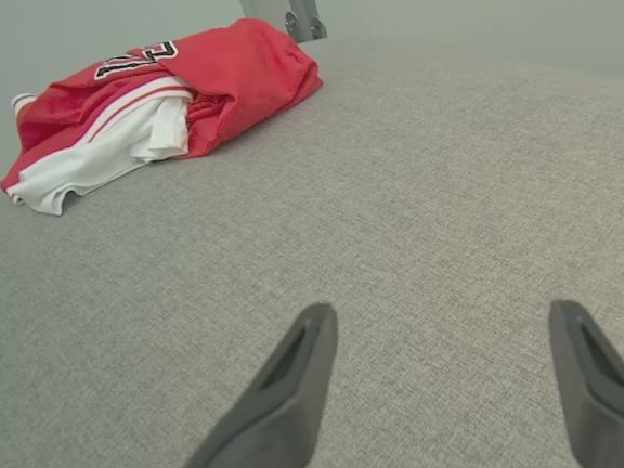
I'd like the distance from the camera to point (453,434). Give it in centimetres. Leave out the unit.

17.8

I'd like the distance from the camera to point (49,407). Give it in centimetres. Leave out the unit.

26.3

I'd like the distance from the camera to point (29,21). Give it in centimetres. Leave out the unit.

76.8

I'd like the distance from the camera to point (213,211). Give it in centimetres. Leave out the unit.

33.7

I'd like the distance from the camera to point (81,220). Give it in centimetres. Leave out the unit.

37.8

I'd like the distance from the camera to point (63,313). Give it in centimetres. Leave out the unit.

30.9

